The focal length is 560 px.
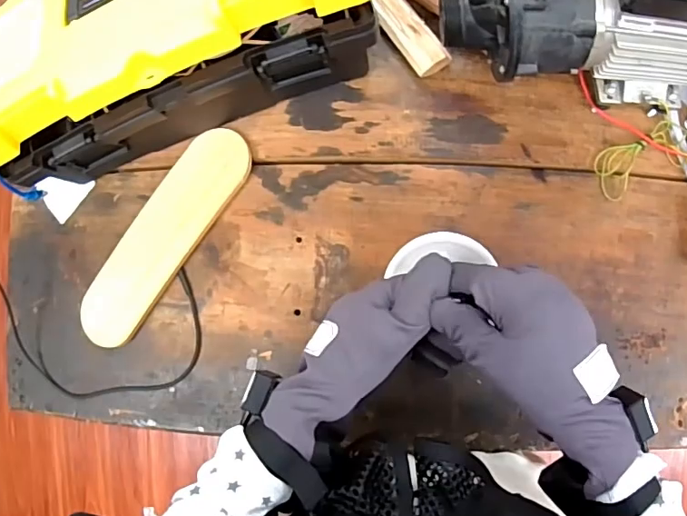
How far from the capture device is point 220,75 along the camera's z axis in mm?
473

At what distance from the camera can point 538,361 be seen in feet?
1.12

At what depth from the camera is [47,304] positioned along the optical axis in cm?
62.9

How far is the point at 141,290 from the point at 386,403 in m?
0.30

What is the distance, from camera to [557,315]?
35.3 centimetres

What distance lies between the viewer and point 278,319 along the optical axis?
0.60m

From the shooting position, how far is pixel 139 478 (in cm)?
139.9

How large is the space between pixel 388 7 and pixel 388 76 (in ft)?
0.27

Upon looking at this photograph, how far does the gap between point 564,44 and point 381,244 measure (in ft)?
0.92

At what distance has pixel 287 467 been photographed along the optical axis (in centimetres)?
36.1

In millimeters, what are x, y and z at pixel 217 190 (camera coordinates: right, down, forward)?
(-140, -77, 607)

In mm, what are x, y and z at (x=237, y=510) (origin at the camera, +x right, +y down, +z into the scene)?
(-73, 170, 347)

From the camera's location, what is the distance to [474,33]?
19.04 inches

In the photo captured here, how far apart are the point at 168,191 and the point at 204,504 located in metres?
0.37

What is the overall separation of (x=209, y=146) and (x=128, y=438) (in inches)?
44.27

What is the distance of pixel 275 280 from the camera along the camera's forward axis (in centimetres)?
60.3

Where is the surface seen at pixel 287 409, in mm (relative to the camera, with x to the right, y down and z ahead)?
(-39, 105, 377)

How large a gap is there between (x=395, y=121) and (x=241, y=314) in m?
0.27
